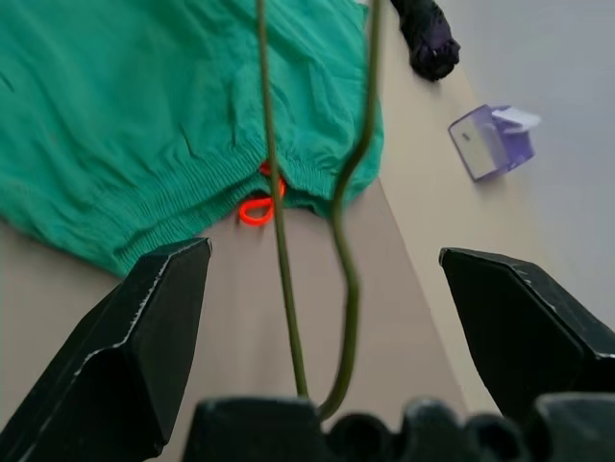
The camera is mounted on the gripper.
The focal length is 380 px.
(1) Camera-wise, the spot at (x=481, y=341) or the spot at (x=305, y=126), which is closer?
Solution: The closer one is the spot at (x=481, y=341).
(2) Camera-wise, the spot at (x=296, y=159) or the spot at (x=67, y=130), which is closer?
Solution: The closer one is the spot at (x=67, y=130).
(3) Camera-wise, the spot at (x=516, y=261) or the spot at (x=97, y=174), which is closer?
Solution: The closer one is the spot at (x=516, y=261).
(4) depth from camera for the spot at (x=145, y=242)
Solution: 21.1cm, roughly.
